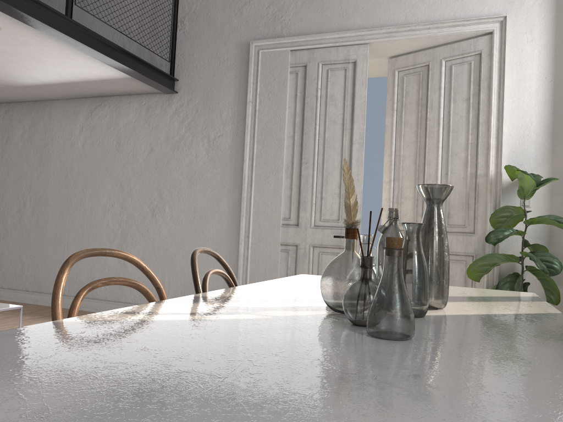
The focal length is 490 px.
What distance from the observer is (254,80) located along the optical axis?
16.3ft

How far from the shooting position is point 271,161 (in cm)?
485

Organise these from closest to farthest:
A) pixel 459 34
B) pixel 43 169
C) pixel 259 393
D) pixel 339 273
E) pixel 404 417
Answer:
pixel 404 417 → pixel 259 393 → pixel 339 273 → pixel 459 34 → pixel 43 169

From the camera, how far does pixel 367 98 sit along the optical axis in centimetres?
4342

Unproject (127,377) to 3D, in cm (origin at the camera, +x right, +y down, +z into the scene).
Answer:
(-21, 22, 66)

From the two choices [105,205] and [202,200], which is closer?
[202,200]

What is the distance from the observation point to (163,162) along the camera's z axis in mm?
5300

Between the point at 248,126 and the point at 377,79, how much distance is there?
4009 centimetres

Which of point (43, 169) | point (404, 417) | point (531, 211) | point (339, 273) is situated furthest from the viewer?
point (43, 169)

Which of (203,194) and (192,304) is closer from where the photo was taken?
(192,304)

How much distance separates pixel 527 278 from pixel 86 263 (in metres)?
4.55

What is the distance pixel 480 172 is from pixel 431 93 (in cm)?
91

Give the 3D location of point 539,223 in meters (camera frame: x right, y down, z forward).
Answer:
(1.92, 0.06, 3.63)

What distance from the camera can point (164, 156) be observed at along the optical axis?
17.4 feet

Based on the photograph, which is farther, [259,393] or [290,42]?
[290,42]

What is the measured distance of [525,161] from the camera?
4.04m

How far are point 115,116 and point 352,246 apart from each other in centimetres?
487

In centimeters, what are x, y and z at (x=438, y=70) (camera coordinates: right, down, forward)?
(146, -135, 452)

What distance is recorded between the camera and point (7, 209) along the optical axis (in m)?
6.07

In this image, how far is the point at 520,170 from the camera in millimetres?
3776

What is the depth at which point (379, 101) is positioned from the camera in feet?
142

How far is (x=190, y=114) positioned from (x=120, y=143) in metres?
0.94

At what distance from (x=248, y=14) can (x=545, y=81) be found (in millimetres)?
2873
